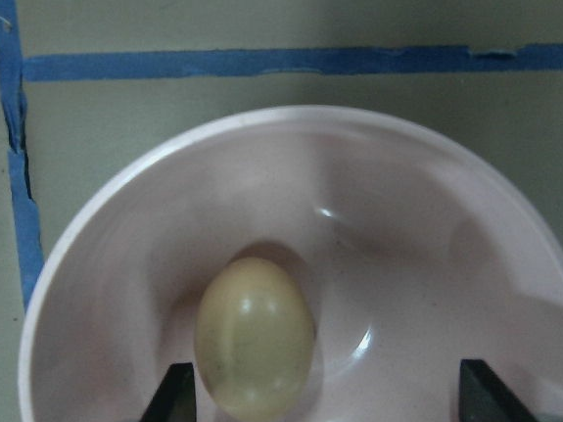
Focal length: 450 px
[request] Can you tell if the spot at pixel (125, 404) is more than 10 in away from the camera? Reply YES or NO.
[reply] NO
[request] What is the distance between the camera and the spot at pixel (532, 196) (inches)? Round it.
[reply] 7
[request] how far is it the spot at pixel (240, 109) to the spot at pixel (421, 298)
In inches, please. Round it.
[reply] 4
[request] What is the distance between the camera and the spot at pixel (421, 298) (inches)? Round it.
[reply] 7
[request] What distance is the spot at pixel (493, 73) from the camera at (inches)? Round it.
[reply] 7
[request] In this picture, how far from the camera is the spot at pixel (240, 109) (inches)? Round it.
[reply] 7
[request] does the spot at pixel (369, 70) sit further than 3 in away from the lens
Reply YES or NO.
[reply] YES
